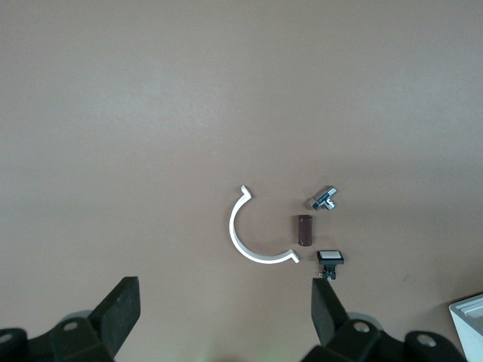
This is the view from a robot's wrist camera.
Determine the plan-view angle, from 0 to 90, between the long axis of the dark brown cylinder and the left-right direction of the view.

about 88°

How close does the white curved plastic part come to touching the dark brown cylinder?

about 2.1 centimeters

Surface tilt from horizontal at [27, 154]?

about 0°

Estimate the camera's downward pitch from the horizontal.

about 80°

